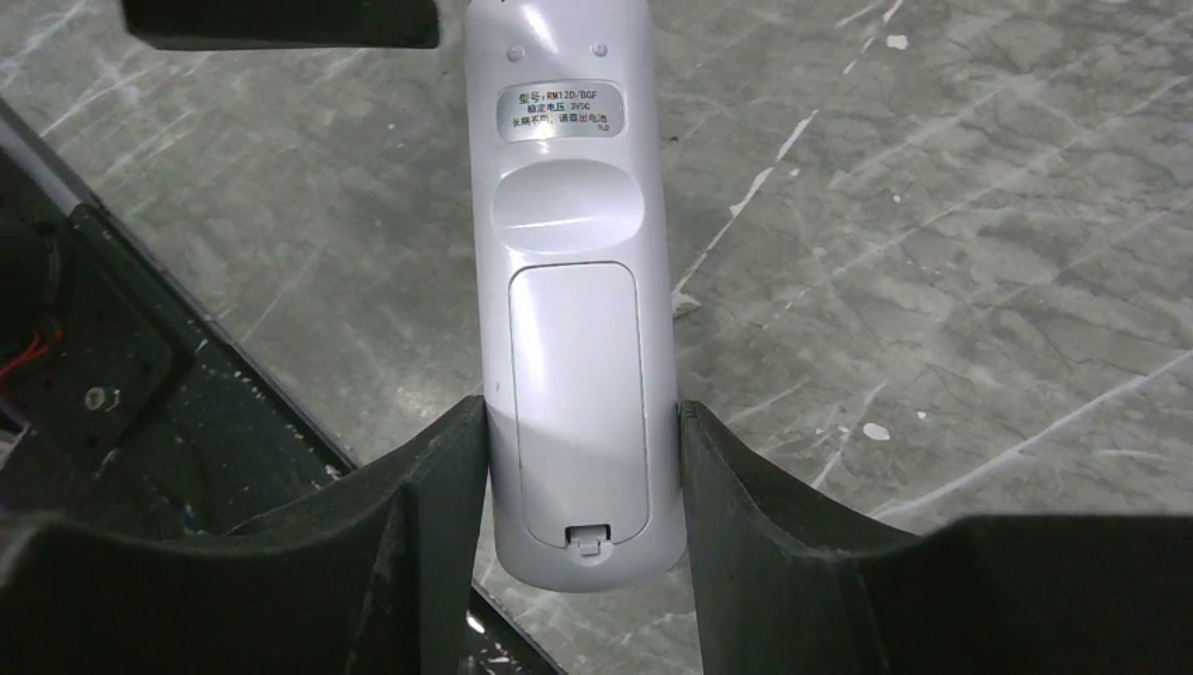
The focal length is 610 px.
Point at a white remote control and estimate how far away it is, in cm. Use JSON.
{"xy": [573, 280], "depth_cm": 13.2}
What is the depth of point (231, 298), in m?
0.28
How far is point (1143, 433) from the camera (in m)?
0.19
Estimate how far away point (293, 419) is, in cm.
25.8
